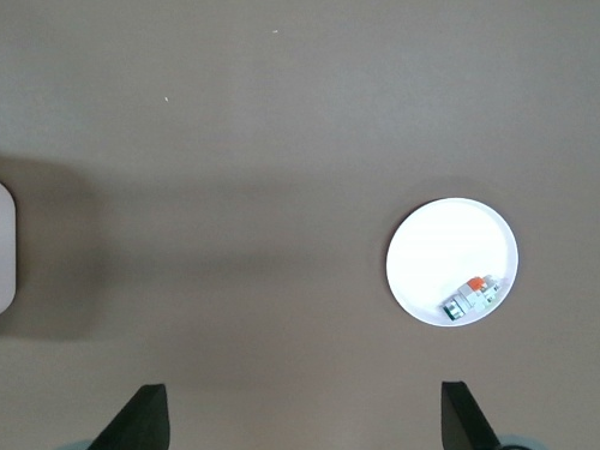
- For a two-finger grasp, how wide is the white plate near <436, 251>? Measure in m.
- Around 0.188 m
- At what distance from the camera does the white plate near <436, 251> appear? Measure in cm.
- Around 65.5 cm
